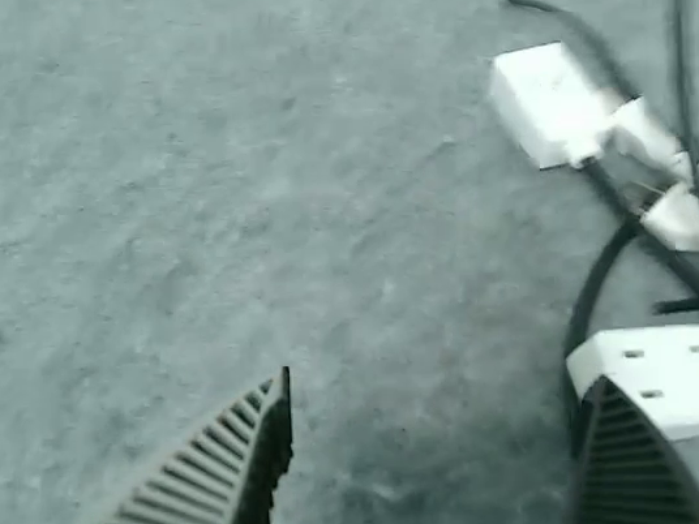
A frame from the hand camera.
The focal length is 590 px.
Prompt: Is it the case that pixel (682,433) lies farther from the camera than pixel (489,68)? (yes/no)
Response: no

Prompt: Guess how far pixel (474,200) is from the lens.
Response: 21.3 cm

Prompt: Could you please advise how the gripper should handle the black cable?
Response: Gently, without yanking or pinching it.

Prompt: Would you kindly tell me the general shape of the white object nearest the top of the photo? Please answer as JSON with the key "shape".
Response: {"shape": "rectangular block"}

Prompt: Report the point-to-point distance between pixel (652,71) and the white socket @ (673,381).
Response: 15.1 cm

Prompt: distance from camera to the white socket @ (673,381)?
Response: 15.8 cm

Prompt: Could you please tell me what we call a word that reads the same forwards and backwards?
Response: A palindrome.

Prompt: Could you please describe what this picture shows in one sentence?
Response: Two ridged, dark gripper fingers reach over a mottled grey-green surface, with white electrical fittings and black cables on the right.

